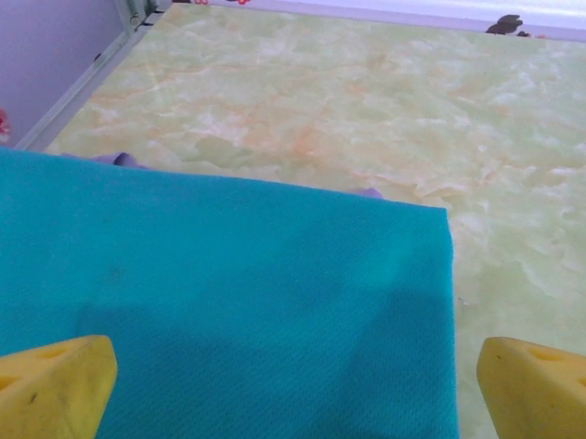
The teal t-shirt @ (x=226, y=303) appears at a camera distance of 126 millimeters.
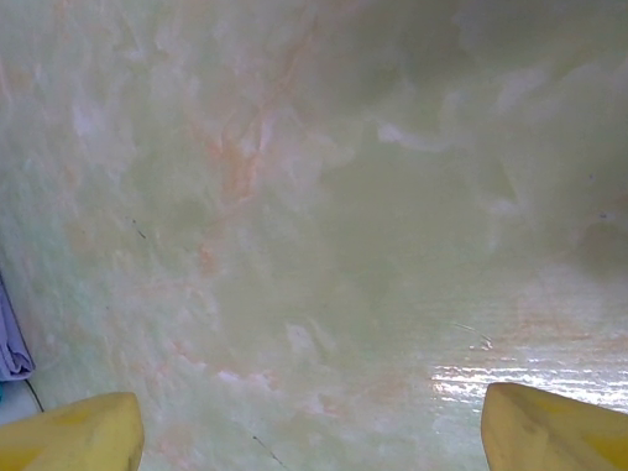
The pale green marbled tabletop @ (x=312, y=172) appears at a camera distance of 154 millimeters.
